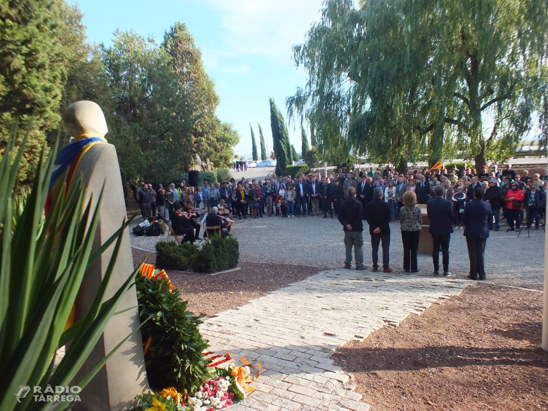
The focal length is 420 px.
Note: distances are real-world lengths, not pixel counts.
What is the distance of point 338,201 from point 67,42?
546 inches

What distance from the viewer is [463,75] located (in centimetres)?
1741

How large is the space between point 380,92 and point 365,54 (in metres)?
1.90

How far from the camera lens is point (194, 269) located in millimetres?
9648

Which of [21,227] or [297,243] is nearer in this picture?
[21,227]

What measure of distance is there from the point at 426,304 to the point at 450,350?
1750 mm

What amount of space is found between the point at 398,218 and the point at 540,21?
9.15 m

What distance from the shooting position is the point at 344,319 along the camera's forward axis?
18.6ft

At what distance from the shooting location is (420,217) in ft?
29.9

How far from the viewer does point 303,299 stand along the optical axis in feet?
22.3

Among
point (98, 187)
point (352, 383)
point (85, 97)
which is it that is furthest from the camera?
point (85, 97)

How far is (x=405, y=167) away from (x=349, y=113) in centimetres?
446

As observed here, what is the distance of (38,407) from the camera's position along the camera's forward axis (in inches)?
58.1

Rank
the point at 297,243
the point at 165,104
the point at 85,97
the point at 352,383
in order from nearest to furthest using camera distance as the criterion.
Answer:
the point at 352,383
the point at 297,243
the point at 85,97
the point at 165,104

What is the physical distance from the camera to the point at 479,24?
650 inches

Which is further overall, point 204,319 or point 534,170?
point 534,170

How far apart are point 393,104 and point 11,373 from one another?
18763mm

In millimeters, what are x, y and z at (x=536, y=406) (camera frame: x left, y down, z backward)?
(-2189, 1673, -3500)

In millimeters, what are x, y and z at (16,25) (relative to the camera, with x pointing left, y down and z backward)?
(6440, -4506, -10516)

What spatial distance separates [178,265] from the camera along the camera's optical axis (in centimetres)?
980

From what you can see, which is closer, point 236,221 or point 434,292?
point 434,292

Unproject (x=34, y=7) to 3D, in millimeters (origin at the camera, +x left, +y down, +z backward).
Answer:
(6317, -5217, -11094)

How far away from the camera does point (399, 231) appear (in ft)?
50.5
